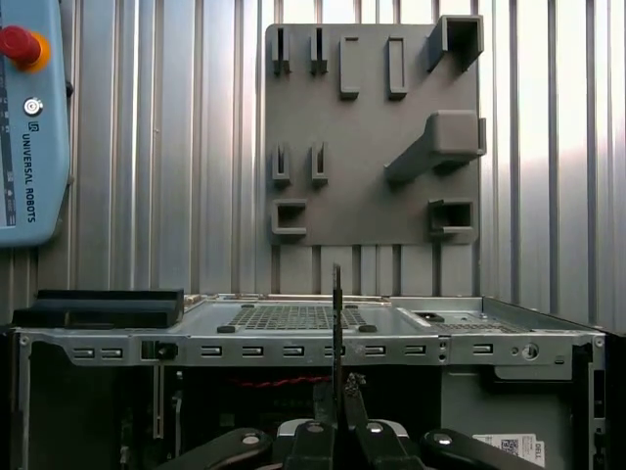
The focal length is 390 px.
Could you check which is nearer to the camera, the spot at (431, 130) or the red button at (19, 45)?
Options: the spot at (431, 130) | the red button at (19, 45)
the spot at (431, 130)
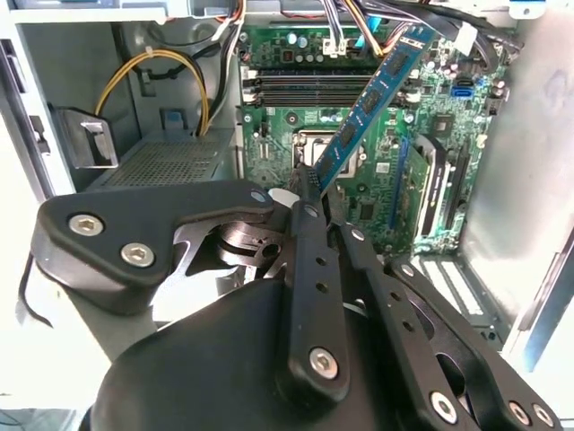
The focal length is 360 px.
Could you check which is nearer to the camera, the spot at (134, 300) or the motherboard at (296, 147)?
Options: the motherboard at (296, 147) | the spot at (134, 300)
the spot at (134, 300)
